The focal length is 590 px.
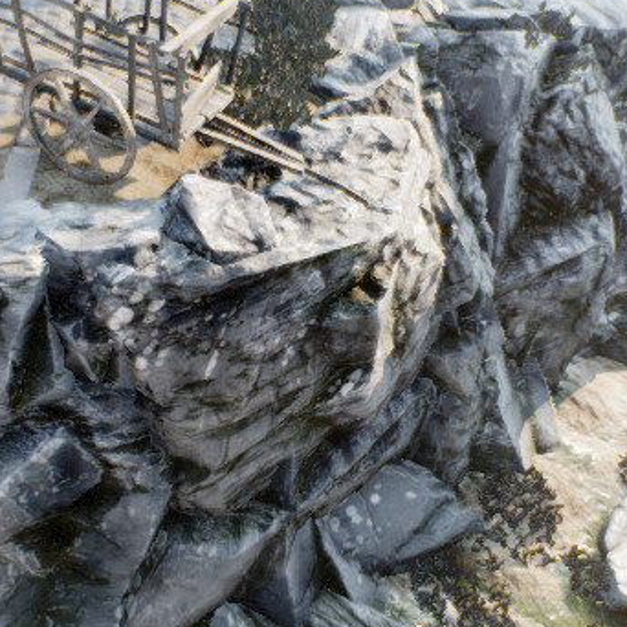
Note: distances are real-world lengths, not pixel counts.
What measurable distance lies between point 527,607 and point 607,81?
11.4 meters

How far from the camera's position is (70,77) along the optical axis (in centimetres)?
537

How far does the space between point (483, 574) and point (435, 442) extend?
9.88ft

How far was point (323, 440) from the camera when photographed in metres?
9.15

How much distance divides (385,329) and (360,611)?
5.92 meters

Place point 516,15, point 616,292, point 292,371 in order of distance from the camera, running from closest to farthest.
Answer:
point 292,371
point 516,15
point 616,292

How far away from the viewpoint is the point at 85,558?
7.11 m

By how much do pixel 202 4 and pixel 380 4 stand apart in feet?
10.8

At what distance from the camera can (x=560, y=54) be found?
40.8 feet

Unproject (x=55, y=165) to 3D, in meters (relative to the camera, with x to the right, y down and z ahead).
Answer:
(-2.72, -1.55, 6.12)

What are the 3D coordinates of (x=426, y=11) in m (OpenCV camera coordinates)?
(2.12, -5.72, 11.41)

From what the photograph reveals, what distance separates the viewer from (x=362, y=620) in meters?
10.3

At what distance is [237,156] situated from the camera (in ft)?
21.0

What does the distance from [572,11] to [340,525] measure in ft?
38.5

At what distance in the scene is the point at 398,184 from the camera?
22.1 feet

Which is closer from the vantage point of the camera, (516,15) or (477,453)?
(516,15)

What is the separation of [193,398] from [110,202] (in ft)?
7.22

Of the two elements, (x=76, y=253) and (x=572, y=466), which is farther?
(x=572, y=466)

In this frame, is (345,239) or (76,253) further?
(345,239)

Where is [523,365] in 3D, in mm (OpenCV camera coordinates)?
(4915, 1248, 13997)

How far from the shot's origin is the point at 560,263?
12660 millimetres

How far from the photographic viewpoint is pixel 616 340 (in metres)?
18.2

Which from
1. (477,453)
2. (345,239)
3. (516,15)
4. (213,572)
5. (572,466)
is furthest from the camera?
(572,466)
